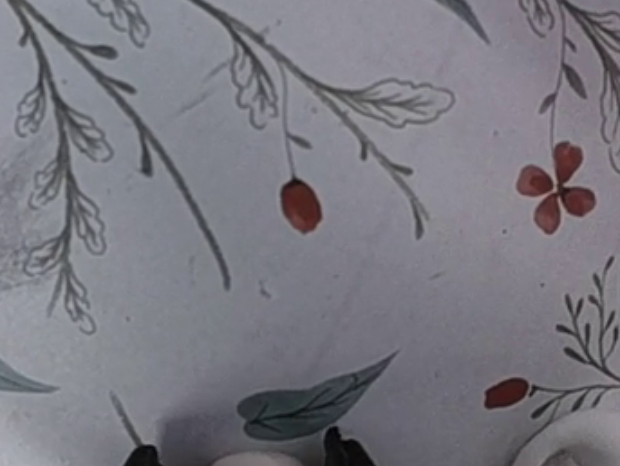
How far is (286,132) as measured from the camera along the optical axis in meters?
0.089

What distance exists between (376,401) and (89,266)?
51 mm

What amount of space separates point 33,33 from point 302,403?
0.073 metres

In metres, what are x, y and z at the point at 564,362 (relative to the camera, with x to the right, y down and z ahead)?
(0.045, 0.024, 0.102)

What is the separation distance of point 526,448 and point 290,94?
7.4cm

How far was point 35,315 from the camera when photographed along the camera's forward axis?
0.303 feet

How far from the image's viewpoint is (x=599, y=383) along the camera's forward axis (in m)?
0.104

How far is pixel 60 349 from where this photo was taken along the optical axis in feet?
0.308

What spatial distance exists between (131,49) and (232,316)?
43mm

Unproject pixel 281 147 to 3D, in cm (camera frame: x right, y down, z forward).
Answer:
(-0.4, -1.3, 9.0)

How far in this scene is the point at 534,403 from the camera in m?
0.104

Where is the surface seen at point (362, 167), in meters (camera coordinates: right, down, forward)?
(0.008, -0.010, 0.092)

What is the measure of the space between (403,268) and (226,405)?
36 mm

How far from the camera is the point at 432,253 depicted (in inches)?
3.76

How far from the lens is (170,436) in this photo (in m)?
0.099

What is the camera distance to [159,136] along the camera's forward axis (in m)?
0.088

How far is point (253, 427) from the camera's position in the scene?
100 millimetres
